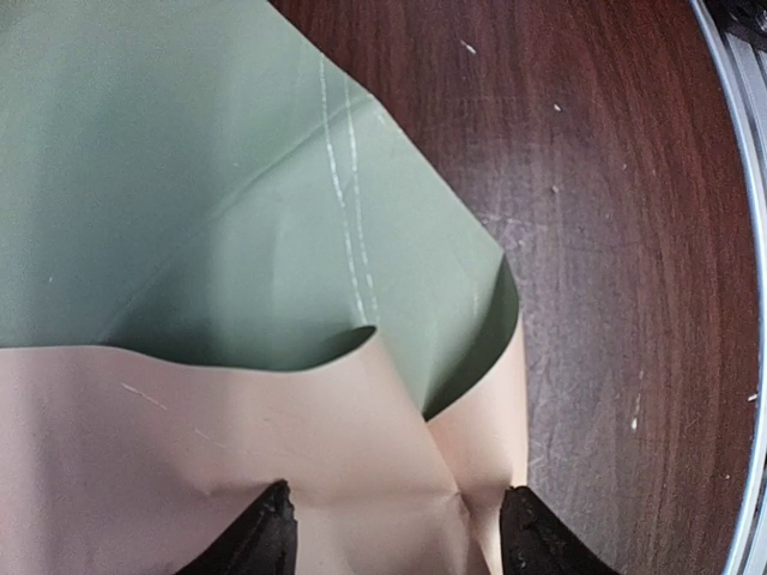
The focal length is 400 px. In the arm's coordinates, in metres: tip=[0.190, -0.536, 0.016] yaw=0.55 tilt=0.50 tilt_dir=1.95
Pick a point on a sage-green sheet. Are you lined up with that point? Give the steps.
Sage-green sheet: pixel (217, 204)
Spot straight below the gripper: (396, 503)
Offset right in the picture ≈ -0.047 m
Offset up in the picture ≈ 0.077 m
Picture right, in the arm's axes = (cos(yaw), sin(yaw)) = (cos(0.55), sin(0.55)) = (0.853, 0.523)
Picture up, in the arm's axes = (-sin(yaw), cos(yaw)) = (-0.523, 0.853)
Move = offset right × picture right + offset up × picture up = -0.047 × (0.853, 0.523) + 0.077 × (-0.523, 0.853) = (-0.080, 0.041) m
Target = tip + move = (0.190, -0.536) + (-0.080, 0.041) = (0.110, -0.495) m
Distance to move = √((-0.080)² + 0.041²) = 0.090 m
Lined up (within 0.02 m)? 0.090 ≥ 0.02, so no
